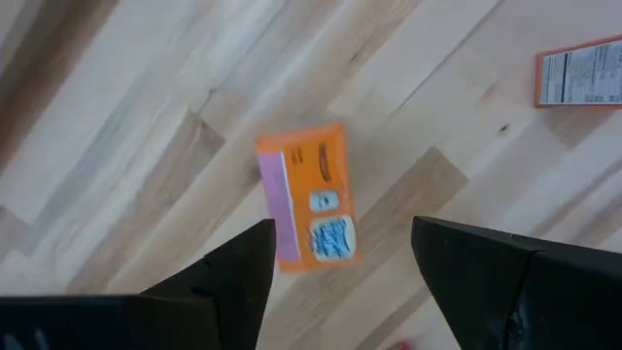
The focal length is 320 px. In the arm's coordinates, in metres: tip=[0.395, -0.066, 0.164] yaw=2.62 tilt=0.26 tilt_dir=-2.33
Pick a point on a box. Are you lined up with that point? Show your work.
Box: pixel (303, 155)
Spot straight below the gripper: (329, 209)
Gap right in the picture ≈ -0.013 m
Gap up in the picture ≈ 0.026 m
Picture right, in the arm's axes = (cos(yaw), sin(yaw)) = (cos(2.62), sin(2.62)) = (-0.867, 0.498)
Picture up, in the arm's axes = (-sin(yaw), cos(yaw)) = (-0.498, -0.867)
Move = gap right × picture right + gap up × picture up = -0.013 × (-0.867, 0.498) + 0.026 × (-0.498, -0.867) = (-0.002, -0.029) m
New position = tip + move = (0.395, -0.066) + (-0.002, -0.029) = (0.393, -0.095) m
Length of the move = √((-0.002)² + (-0.029)²) = 0.029 m
Lined up (within 0.02 m)? 0.029 ≥ 0.02, so no
